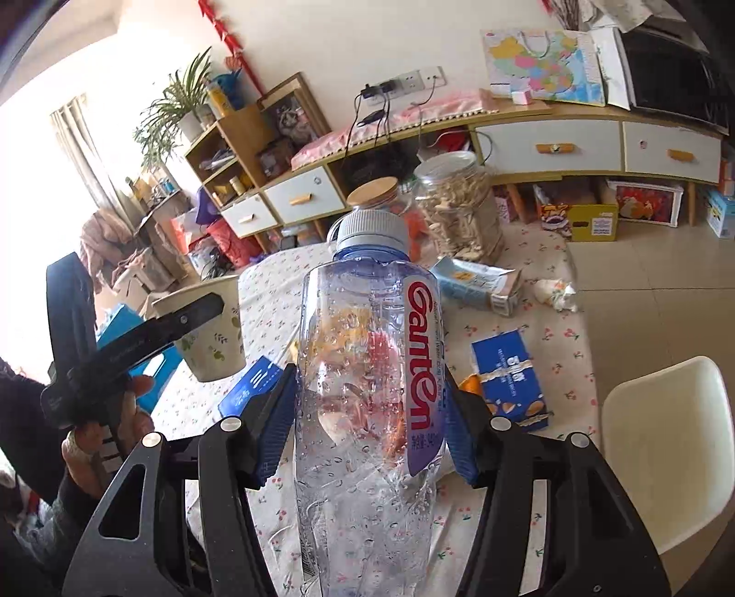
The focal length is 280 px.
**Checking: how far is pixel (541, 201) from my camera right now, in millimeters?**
737 millimeters

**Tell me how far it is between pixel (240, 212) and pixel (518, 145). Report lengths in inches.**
51.2 inches

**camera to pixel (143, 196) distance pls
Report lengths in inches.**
78.0 inches

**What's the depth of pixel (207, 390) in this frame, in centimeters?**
44.4 centimeters

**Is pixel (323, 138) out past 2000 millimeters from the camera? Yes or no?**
no

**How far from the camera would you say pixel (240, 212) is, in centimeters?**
133.3 centimeters

